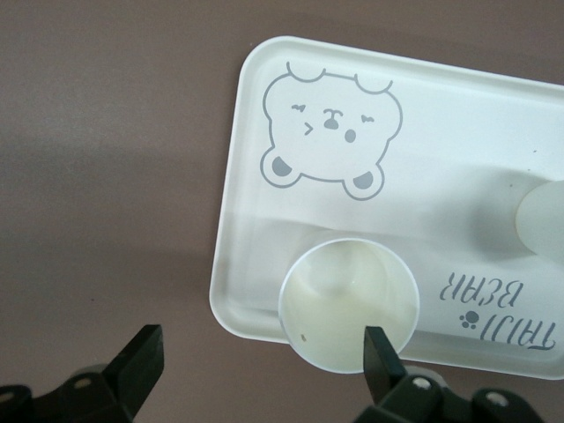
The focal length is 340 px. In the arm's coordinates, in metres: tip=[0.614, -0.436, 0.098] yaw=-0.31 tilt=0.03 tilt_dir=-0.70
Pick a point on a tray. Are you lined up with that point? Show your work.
Tray: pixel (418, 156)
Going straight down, the gripper lands at: (267, 282)
Offset right in the picture ~ 0.115 m
Offset up in the picture ~ 0.094 m
Picture right, in the arm's axes = (cos(yaw), sin(yaw)) = (cos(-0.31), sin(-0.31)) = (0.952, -0.305)
Picture up, in the arm's axes = (-sin(yaw), cos(yaw)) = (0.305, 0.952)
Move = offset right * picture right + offset up * picture up = 0.115 * (0.952, -0.305) + 0.094 * (0.305, 0.952) = (0.138, 0.054) m
Target = tip + move = (0.614, -0.436) + (0.138, 0.054) = (0.752, -0.382) m
Distance to move = sqrt(0.138**2 + 0.054**2) = 0.148 m
Lined up (within 0.02 m)? 0.148 >= 0.02, so no
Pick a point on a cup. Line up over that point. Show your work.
Cup: pixel (539, 218)
Going straight down, the gripper lands at: (267, 282)
Offset right in the picture ~ 0.191 m
Offset up in the picture ~ 0.050 m
Picture right, in the arm's axes = (cos(yaw), sin(yaw)) = (cos(-0.31), sin(-0.31)) = (0.952, -0.305)
Picture up, in the arm's axes = (-sin(yaw), cos(yaw)) = (0.305, 0.952)
Move = offset right * picture right + offset up * picture up = 0.191 * (0.952, -0.305) + 0.050 * (0.305, 0.952) = (0.197, -0.011) m
Target = tip + move = (0.614, -0.436) + (0.197, -0.011) = (0.811, -0.447) m
Distance to move = sqrt(0.197**2 + (-0.011)**2) = 0.197 m
Lined up already (within 0.02 m)? 0.197 >= 0.02, so no
